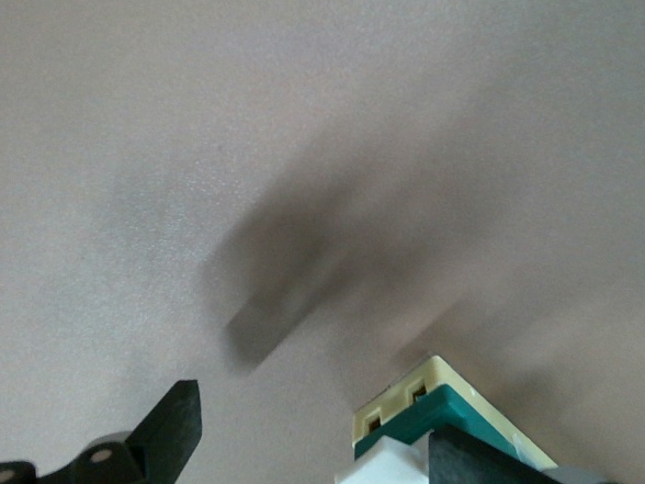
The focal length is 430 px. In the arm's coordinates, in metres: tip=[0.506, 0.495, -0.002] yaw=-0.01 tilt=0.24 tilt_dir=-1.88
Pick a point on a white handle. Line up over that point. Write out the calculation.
White handle: pixel (385, 470)
Where the gripper would land: (325, 385)
Error right in the image ≈ 0.023 m
Error up in the image ≈ -0.003 m
Image right, in the arm's axes = (cos(yaw), sin(yaw)) = (cos(-0.01), sin(-0.01)) = (1.000, -0.010)
Image up, in the arm's axes = (-sin(yaw), cos(yaw)) = (0.010, 1.000)
Move = error right × image right + error up × image up = 0.023 × (1.000, -0.010) + (-0.003) × (0.010, 1.000) = (0.023, -0.003) m
Target = tip + move = (0.506, 0.495) + (0.023, -0.003) = (0.529, 0.492) m
Length of the move = √(0.023² + (-0.003)²) = 0.023 m
Already lined up (within 0.02 m)? 0.023 ≥ 0.02, so no
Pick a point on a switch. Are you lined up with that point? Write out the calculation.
Switch: pixel (439, 416)
Where the gripper would land: (325, 385)
Error right in the image ≈ 0.040 m
Error up in the image ≈ 0.009 m, ignoring height (the point only appears below the landing spot because of the viewpoint)
Image right, in the arm's axes = (cos(yaw), sin(yaw)) = (cos(-0.01), sin(-0.01)) = (1.000, -0.010)
Image up, in the arm's axes = (-sin(yaw), cos(yaw)) = (0.010, 1.000)
Move = error right × image right + error up × image up = 0.040 × (1.000, -0.010) + 0.009 × (0.010, 1.000) = (0.040, 0.009) m
Target = tip + move = (0.506, 0.495) + (0.040, 0.009) = (0.546, 0.504) m
Length of the move = √(0.040² + 0.009²) = 0.041 m
Lined up (within 0.02 m)? 0.041 ≥ 0.02, so no
